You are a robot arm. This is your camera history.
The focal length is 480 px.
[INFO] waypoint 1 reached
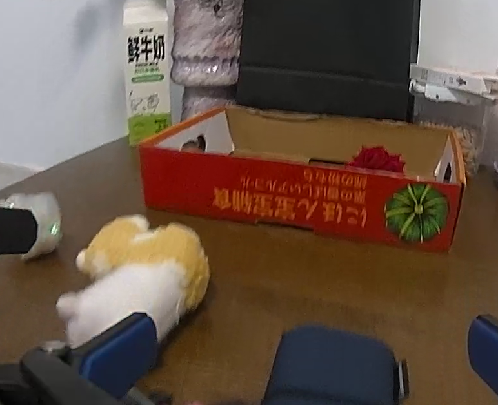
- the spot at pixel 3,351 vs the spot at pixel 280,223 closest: spot at pixel 3,351
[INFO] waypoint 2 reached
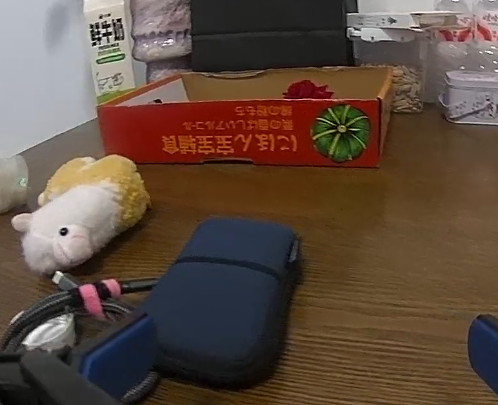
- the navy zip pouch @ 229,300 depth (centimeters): 24.0
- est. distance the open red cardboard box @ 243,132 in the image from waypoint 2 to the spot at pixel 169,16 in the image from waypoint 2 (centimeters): 36.1
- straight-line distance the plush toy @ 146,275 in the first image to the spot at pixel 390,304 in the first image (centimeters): 18.3
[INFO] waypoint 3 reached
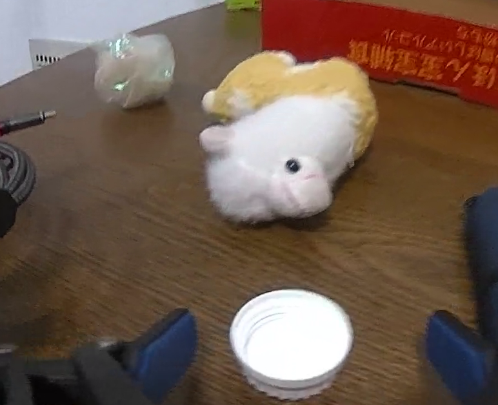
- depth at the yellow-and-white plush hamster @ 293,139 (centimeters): 22.0
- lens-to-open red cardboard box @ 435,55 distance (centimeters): 37.0
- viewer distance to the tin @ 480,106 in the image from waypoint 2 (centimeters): 58.3
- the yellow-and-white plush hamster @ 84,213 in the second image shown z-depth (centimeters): 33.2
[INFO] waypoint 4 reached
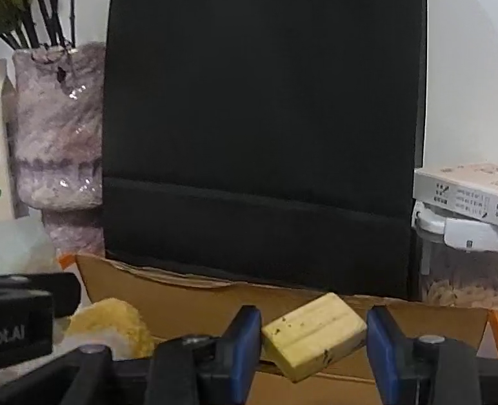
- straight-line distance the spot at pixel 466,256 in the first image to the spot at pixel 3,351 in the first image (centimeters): 39.9
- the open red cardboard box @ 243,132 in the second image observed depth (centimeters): 49.7
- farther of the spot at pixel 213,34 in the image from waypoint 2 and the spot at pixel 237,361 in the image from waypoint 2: spot at pixel 213,34 in the image from waypoint 2
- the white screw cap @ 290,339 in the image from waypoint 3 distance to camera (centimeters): 15.8
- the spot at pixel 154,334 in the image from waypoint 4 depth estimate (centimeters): 37.8
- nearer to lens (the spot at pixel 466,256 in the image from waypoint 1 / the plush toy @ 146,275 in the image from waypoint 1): plush toy @ 146,275 in the image from waypoint 1
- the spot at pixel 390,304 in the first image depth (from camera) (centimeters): 34.9
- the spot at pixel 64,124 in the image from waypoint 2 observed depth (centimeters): 108.9
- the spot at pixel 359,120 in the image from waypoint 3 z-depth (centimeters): 25.1
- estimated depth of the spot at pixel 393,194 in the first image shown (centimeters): 41.9
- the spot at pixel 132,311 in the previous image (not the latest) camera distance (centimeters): 19.3
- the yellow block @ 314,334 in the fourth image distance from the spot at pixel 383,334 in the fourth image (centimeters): 3.6
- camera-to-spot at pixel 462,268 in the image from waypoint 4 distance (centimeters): 30.6
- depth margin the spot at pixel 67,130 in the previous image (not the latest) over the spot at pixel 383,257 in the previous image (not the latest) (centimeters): 12.4
